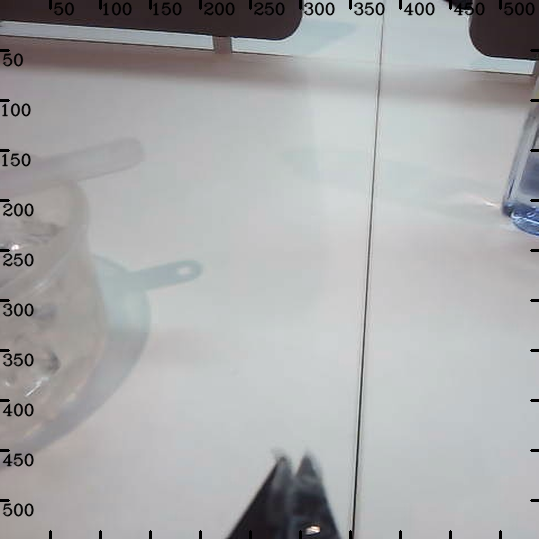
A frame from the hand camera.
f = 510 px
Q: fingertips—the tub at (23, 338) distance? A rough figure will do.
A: 17 centimeters
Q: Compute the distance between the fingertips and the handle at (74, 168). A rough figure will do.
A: 38 centimeters
